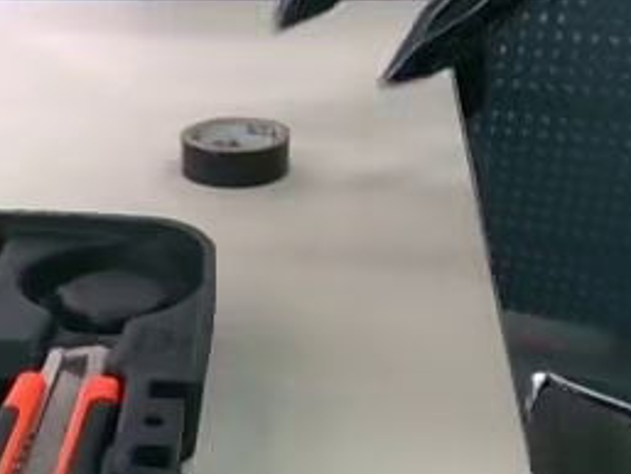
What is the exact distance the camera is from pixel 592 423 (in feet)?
0.308

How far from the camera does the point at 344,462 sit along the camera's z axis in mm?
254

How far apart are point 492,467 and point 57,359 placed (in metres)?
0.120

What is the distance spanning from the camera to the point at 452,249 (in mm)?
377

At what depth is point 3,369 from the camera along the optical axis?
0.256m

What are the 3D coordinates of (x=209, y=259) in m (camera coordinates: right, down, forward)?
(-0.033, 0.007, 0.300)

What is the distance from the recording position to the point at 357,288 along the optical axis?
348mm

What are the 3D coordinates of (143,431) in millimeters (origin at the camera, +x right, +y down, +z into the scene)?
(-40, 45, 221)

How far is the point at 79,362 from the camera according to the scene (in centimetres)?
26.2

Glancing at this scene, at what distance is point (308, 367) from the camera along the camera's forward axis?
0.298 metres

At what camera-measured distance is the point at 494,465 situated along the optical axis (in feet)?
0.844

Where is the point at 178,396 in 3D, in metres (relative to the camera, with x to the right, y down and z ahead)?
(-0.035, 0.040, 0.242)

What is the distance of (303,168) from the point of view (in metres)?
0.456

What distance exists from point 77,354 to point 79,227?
0.069 metres
